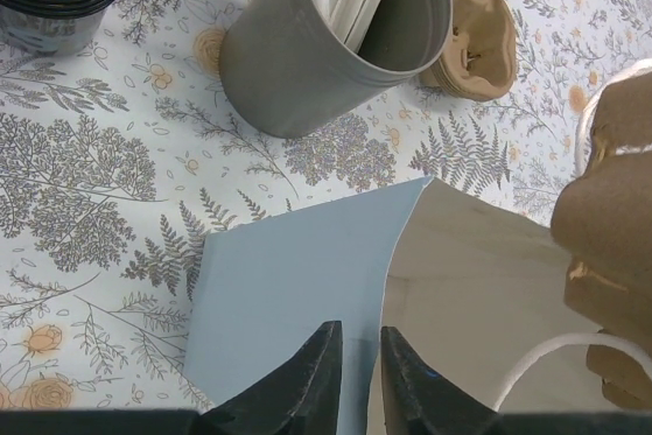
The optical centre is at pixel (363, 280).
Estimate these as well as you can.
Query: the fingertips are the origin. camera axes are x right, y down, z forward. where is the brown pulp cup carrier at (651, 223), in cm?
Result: [6.9, -3.1, -4.3]
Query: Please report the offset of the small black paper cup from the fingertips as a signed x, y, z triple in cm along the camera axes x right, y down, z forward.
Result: [-16.5, -15.2, 8.9]
